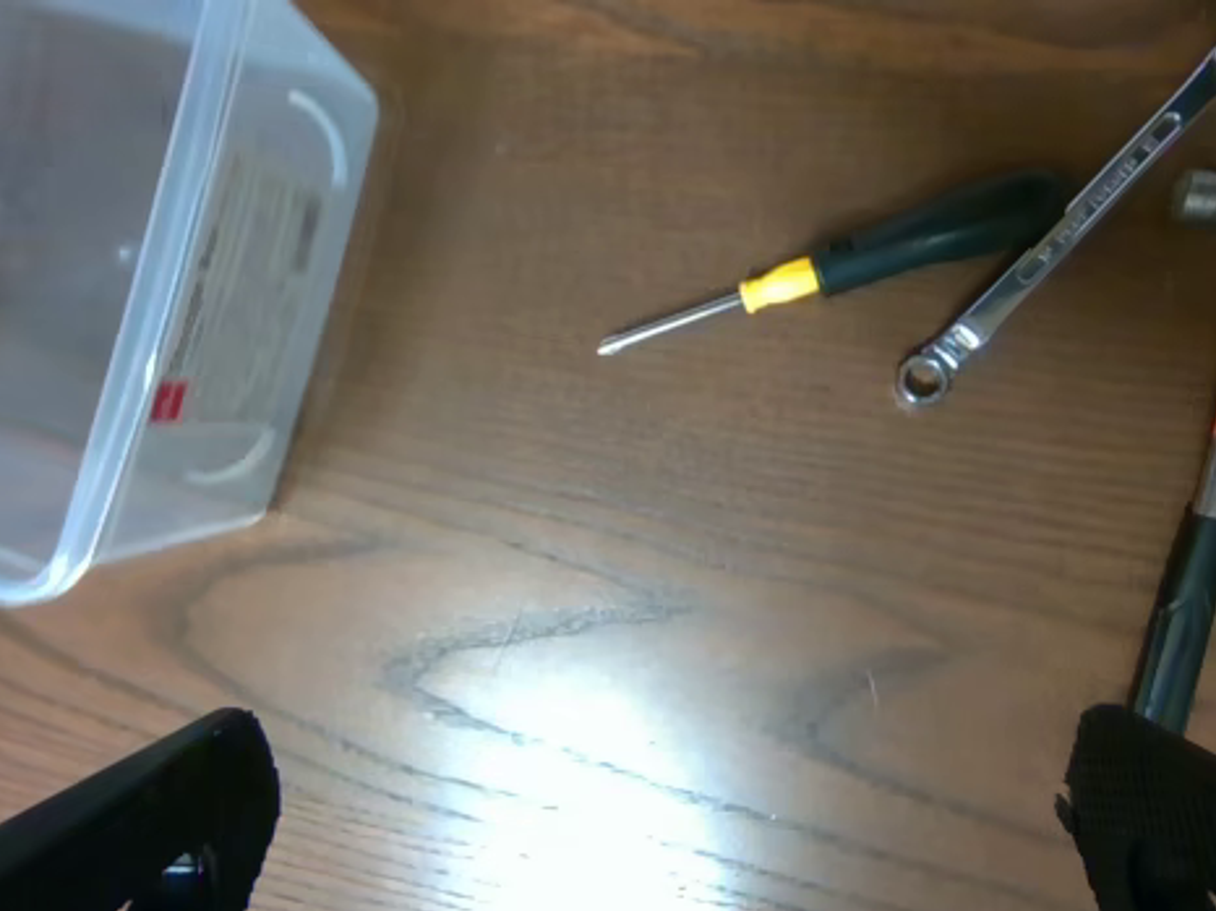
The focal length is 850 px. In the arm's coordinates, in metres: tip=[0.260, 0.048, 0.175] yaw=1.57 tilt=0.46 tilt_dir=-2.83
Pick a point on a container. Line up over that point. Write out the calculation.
Container: pixel (97, 152)
Going straight down, the gripper lands at: (743, 575)
Error right in the image ≈ -0.242 m
Error up in the image ≈ 0.153 m
Image right, in the arm's axes = (cos(yaw), sin(yaw)) = (cos(1.57), sin(1.57)) = (0.001, 1.000)
Image up, in the arm's axes = (-sin(yaw), cos(yaw)) = (-1.000, 0.001)
Move = error right * image right + error up * image up = -0.242 * (0.001, 1.000) + 0.153 * (-1.000, 0.001) = (-0.153, -0.242) m
Target = tip + move = (0.260, 0.048) + (-0.153, -0.242) = (0.107, -0.194) m
Length of the move = sqrt((-0.153)^2 + (-0.242)^2) = 0.286 m
Already lined up (within 0.02 m)? 0.286 >= 0.02, so no
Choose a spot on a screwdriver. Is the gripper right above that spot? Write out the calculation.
Screwdriver: pixel (990, 217)
Going straight down, the gripper lands at: (743, 575)
Error right in the image ≈ 0.074 m
Error up in the image ≈ 0.109 m
Image right, in the arm's axes = (cos(yaw), sin(yaw)) = (cos(1.57), sin(1.57)) = (0.001, 1.000)
Image up, in the arm's axes = (-sin(yaw), cos(yaw)) = (-1.000, 0.001)
Move = error right * image right + error up * image up = 0.074 * (0.001, 1.000) + 0.109 * (-1.000, 0.001) = (-0.109, 0.074) m
Target = tip + move = (0.260, 0.048) + (-0.109, 0.074) = (0.151, 0.122) m
Length of the move = sqrt((-0.109)^2 + 0.074^2) = 0.132 m
Lined up (within 0.02 m)? 0.132 >= 0.02, so no
